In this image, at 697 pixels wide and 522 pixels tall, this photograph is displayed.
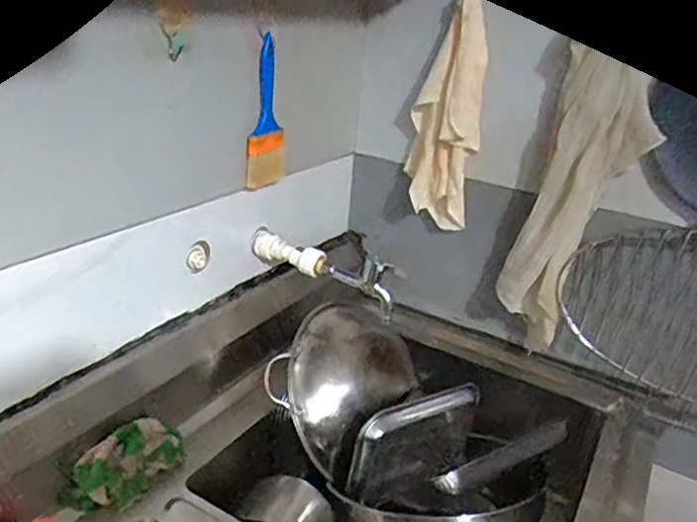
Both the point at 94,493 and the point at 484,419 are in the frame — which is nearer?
the point at 94,493

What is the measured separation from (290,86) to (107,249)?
685 mm

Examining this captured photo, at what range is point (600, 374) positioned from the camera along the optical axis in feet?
3.492

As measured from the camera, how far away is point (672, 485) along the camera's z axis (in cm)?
106.4

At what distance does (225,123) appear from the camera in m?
0.869

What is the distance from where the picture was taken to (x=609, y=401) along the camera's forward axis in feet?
3.432

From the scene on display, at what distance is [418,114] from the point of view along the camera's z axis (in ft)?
3.147

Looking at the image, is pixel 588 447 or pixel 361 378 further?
pixel 588 447

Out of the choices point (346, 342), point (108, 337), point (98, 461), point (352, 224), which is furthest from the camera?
point (352, 224)

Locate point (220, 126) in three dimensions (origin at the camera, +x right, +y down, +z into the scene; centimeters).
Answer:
(-18.5, -19.5, 87.3)

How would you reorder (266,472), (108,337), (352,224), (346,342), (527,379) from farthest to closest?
(352,224), (527,379), (346,342), (266,472), (108,337)

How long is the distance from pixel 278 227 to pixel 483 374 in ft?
1.637

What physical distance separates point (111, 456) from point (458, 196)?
67.2 centimetres

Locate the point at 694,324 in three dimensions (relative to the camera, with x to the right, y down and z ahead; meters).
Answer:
(0.545, 0.100, 0.954)

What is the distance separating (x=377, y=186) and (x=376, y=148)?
0.234 feet

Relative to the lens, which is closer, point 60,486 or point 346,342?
point 60,486

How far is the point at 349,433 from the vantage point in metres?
0.908

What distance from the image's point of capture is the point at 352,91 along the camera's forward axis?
3.659 ft

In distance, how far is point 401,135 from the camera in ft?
3.363

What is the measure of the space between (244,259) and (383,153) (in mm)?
325

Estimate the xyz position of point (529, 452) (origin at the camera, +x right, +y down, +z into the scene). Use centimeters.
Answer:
(32.3, 34.3, 108.4)

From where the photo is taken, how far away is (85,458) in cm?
68.7

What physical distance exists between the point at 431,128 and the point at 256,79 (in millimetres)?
280
